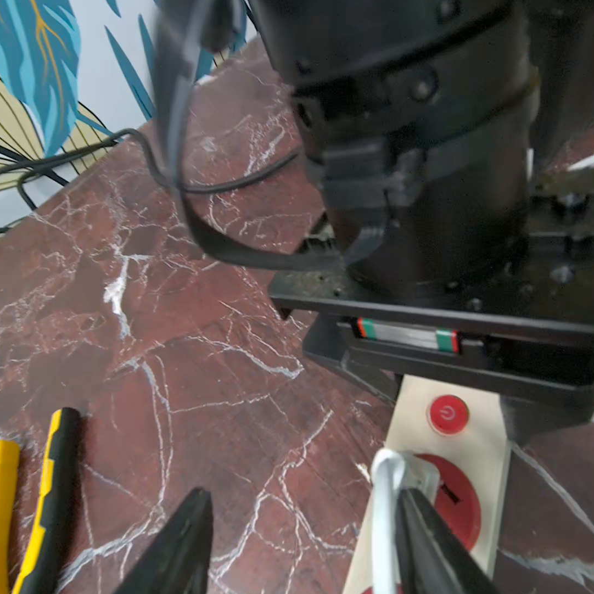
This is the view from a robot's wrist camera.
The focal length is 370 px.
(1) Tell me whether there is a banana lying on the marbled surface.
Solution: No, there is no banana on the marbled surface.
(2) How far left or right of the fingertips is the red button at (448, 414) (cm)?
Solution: 6.1 cm right
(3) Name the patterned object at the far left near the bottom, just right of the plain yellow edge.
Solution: A black and yellow handle-like object
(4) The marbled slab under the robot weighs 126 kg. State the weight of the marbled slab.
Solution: 126 kg
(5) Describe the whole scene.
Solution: A black robotic device with cables stands over a reddish-brown marbled surface with white veins. Beneath it is a pale panel with red round parts, and dark gripper fingers reach in from the bottom edge. Yellow and black items lie at the left, and a blue and white leafy pattern shows in the upper left corner.
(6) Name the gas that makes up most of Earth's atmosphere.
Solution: Nitrogen makes up most of Earth's atmosphere.
